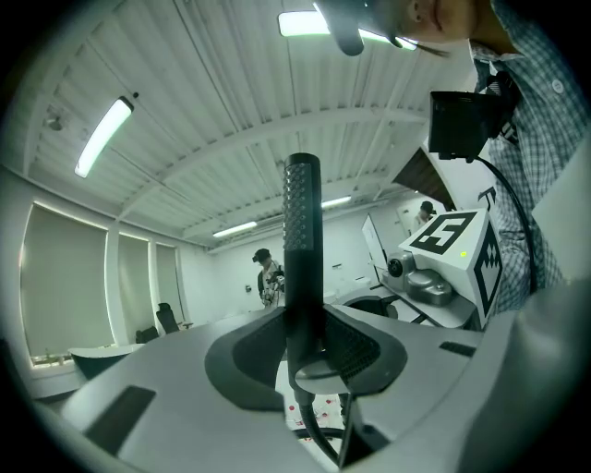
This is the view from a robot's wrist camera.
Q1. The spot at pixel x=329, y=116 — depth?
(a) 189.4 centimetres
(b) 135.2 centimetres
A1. (b) 135.2 centimetres

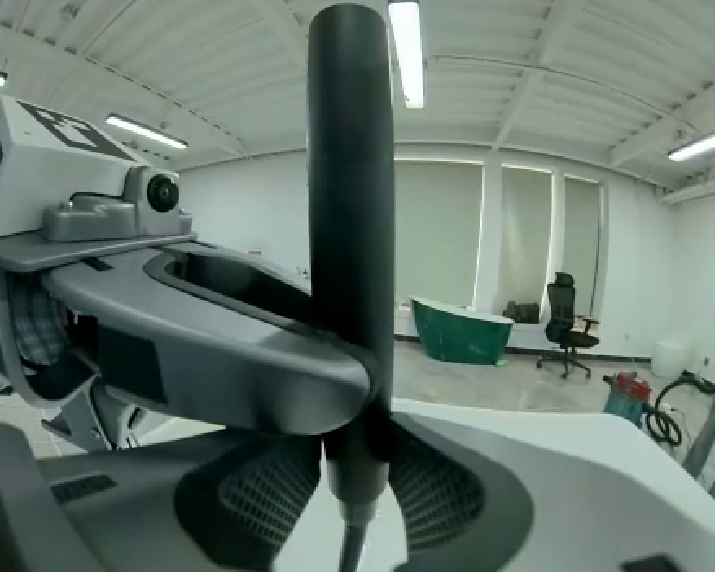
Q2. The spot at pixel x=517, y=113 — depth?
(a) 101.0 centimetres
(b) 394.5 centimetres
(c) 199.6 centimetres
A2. (c) 199.6 centimetres

